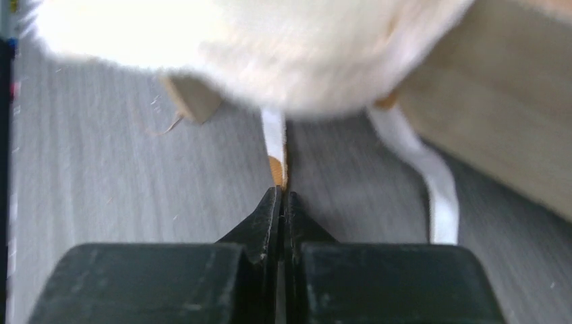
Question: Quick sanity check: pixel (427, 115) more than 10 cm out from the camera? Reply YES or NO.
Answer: NO.

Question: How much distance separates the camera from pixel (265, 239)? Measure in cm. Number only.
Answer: 8

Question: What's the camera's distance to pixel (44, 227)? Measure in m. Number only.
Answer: 0.15

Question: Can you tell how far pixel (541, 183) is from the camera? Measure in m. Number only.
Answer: 0.07

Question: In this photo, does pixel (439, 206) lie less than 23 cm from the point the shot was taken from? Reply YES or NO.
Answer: YES.

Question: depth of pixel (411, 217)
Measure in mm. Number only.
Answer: 152

